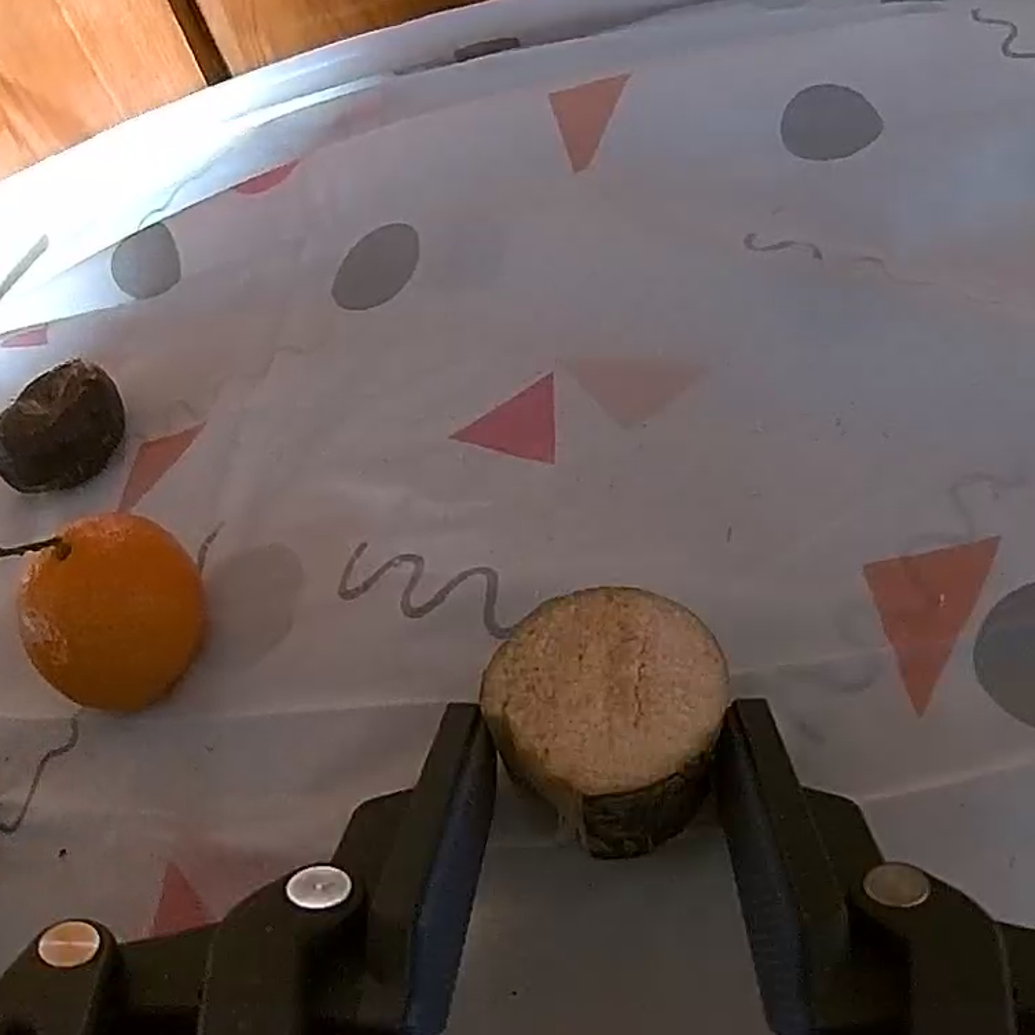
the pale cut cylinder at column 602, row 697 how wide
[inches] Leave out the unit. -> 1.4
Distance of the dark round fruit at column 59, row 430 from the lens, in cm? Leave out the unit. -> 19.6
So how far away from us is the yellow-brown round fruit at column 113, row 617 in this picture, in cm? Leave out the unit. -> 13.7
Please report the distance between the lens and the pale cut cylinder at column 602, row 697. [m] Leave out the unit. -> 0.111
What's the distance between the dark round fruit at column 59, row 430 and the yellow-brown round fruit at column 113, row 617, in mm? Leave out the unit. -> 92
